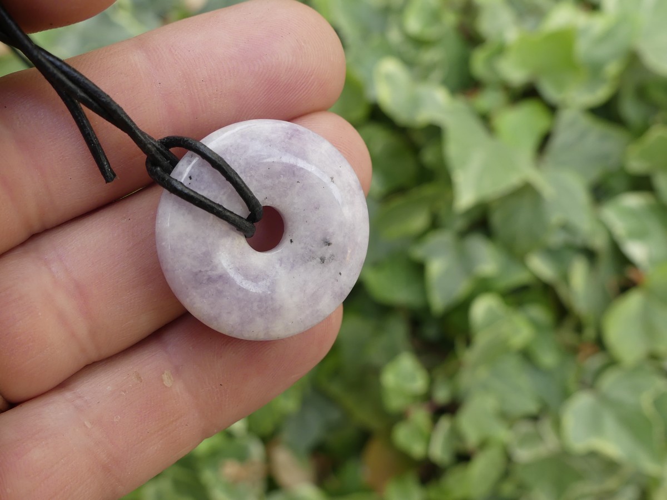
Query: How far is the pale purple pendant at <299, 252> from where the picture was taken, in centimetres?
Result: 11.6
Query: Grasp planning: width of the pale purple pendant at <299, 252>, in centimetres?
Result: 3.0
